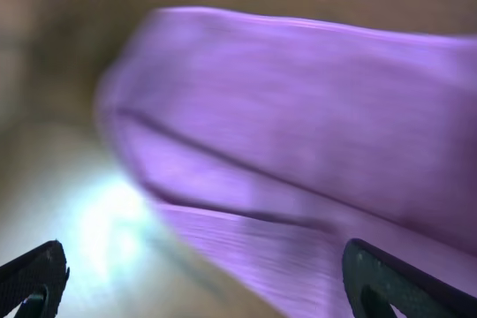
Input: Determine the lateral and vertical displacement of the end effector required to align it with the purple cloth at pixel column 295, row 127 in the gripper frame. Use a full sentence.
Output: Depth aside, aligning with the purple cloth at pixel column 295, row 127 needs a move of 2.7 in right and 0.2 in up.
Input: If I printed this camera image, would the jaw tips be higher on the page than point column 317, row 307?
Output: Yes.
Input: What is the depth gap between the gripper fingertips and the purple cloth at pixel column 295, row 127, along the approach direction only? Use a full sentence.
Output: Counting only the direction the gripper points, the purple cloth at pixel column 295, row 127 is ahead of the jaw tips by 4.8 in.
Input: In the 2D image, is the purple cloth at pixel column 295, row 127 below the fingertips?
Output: No.
